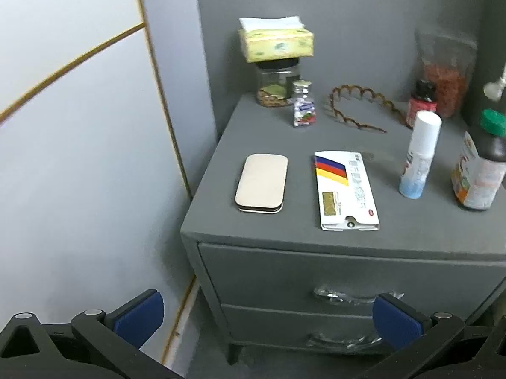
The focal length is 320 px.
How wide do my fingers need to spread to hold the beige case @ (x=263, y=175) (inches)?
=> roughly 3.6 inches
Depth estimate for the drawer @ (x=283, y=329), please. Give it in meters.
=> roughly 0.785 meters
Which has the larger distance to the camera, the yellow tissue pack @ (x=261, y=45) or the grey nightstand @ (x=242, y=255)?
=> the yellow tissue pack
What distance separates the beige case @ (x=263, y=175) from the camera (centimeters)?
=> roughly 65.5 centimeters
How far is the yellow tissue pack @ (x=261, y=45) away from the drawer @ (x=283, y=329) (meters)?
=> roughly 0.762 meters
